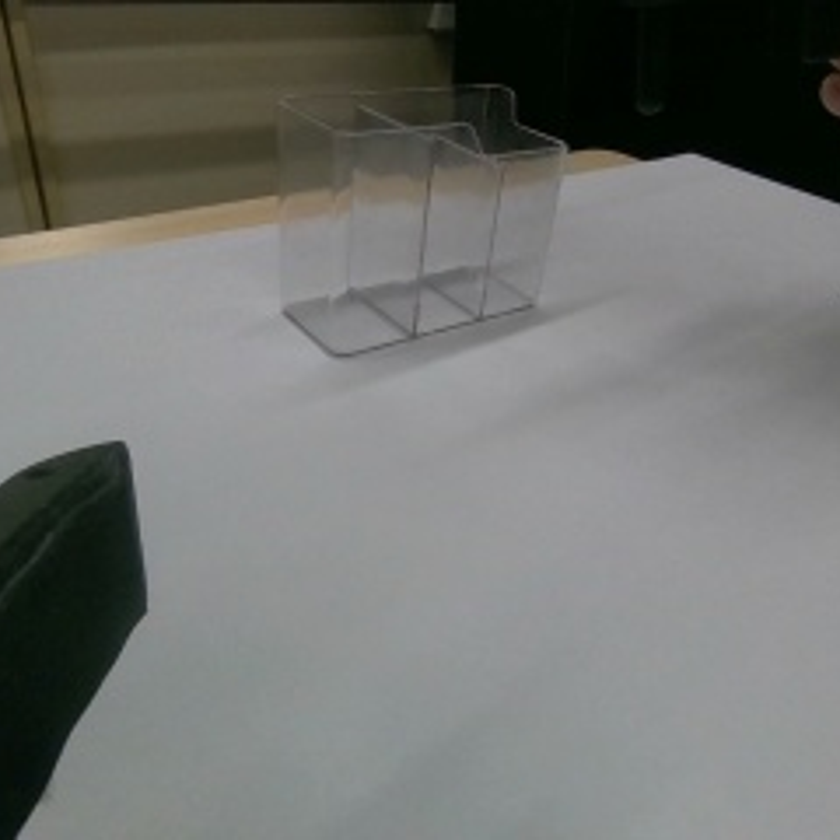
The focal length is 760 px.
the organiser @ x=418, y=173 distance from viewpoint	0.315 m.
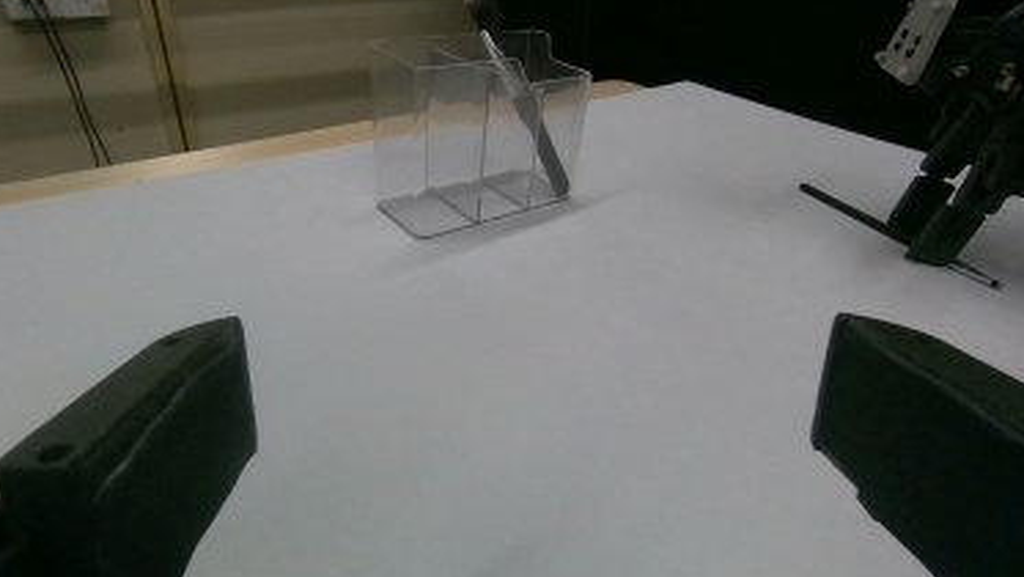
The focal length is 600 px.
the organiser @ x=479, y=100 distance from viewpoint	0.327 m.
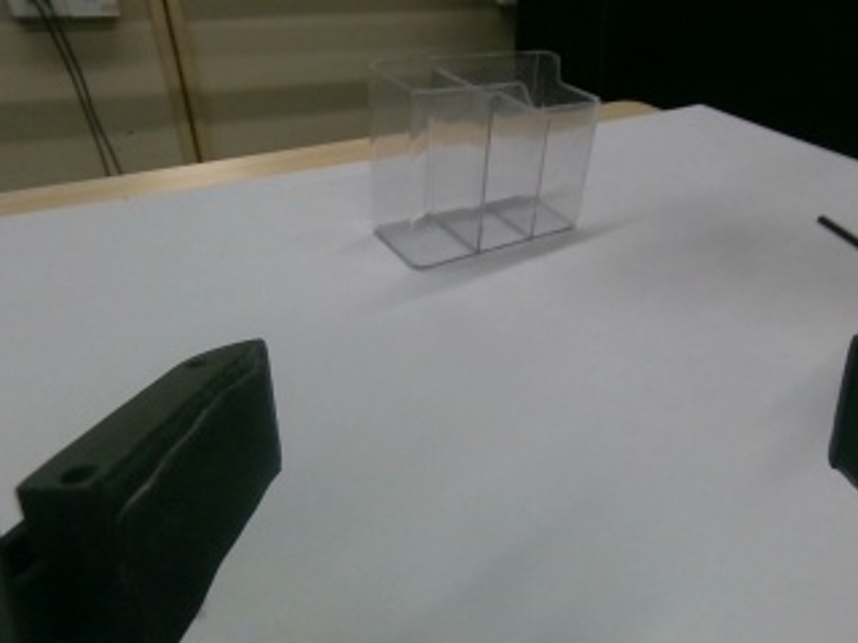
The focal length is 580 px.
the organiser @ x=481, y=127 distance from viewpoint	0.303 m.
